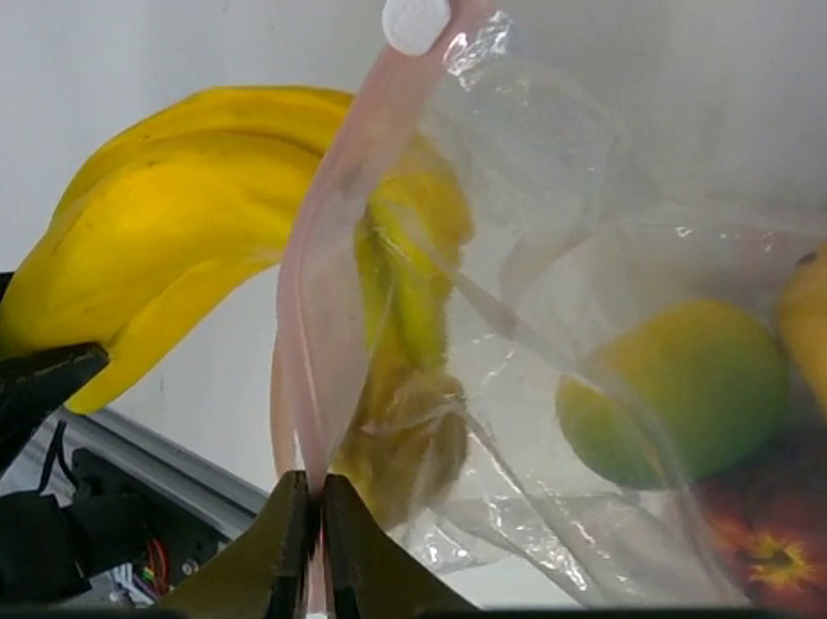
How far should the end effector advance along its axis to be level with the green-yellow fruit at <702, 369>? Measure in centimetres. Round it. Answer: Approx. 10 cm.
teleop check: sideways distance from claw to the green-yellow fruit at <702, 369>? Measure in centimetres. Round it. Answer: 15 cm to the right.
